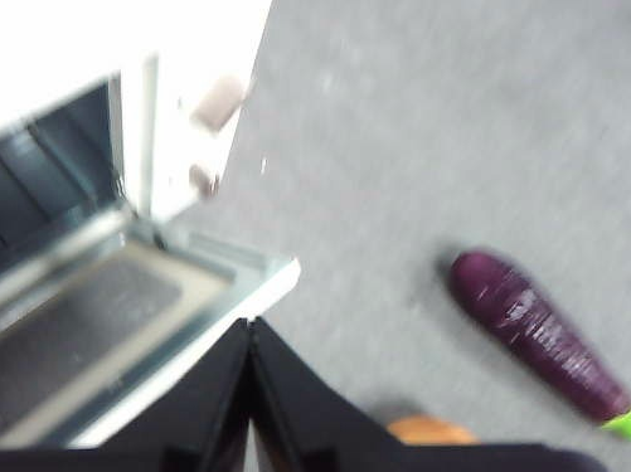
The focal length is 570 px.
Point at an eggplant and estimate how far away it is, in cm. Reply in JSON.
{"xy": [540, 337], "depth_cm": 39.3}
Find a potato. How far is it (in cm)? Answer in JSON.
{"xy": [431, 429], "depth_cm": 33.6}
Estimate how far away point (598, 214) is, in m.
0.484
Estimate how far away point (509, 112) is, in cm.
51.3
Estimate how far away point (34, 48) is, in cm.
20.3
